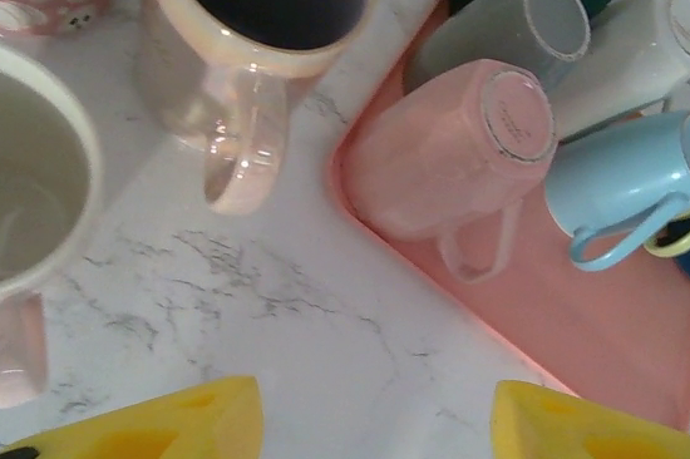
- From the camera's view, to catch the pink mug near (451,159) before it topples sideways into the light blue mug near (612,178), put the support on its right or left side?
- Right.
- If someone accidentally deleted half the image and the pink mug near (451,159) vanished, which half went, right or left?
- Right.
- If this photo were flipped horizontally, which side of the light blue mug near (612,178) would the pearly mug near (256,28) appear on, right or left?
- Right.
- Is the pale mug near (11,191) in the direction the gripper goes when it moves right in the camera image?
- No.
